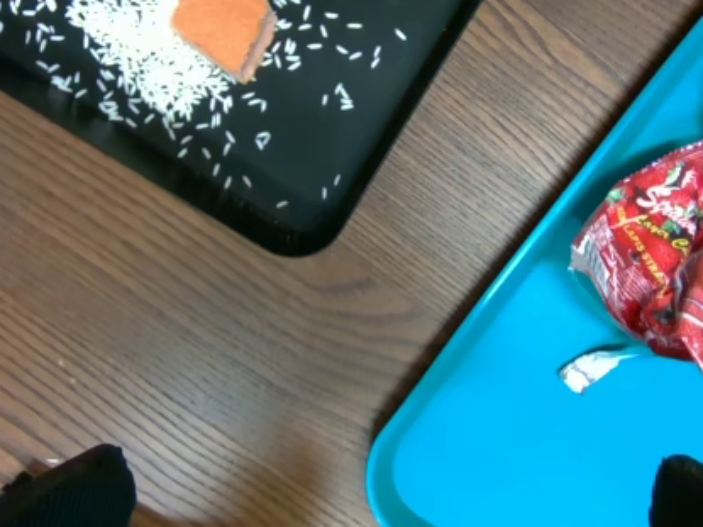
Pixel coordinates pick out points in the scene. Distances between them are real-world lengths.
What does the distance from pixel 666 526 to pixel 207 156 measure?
260 millimetres

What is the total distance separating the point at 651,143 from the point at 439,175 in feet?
0.366

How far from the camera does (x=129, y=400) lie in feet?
1.022

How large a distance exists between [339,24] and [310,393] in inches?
7.66

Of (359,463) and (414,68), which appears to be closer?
(414,68)

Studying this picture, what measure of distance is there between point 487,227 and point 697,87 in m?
0.129

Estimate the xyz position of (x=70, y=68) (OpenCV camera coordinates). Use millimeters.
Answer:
(-141, -98, 289)

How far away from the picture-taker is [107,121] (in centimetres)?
29.2

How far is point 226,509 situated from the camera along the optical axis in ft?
1.037

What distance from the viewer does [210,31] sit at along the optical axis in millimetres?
261

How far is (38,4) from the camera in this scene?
11.28 inches

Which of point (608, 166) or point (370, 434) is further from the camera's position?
point (370, 434)

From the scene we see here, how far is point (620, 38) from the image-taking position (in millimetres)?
276

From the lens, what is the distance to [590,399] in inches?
11.61

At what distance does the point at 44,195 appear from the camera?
0.301m

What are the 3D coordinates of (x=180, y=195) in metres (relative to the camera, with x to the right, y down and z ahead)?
(-0.087, -0.035, 0.291)

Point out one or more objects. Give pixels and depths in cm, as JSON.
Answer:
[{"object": "small white scrap", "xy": [593, 368], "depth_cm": 29.1}, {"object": "red wrapper", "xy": [681, 265], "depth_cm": 26.3}, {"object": "orange cube", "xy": [226, 16], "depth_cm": 26.0}, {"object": "black tray", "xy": [324, 127], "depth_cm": 28.7}]
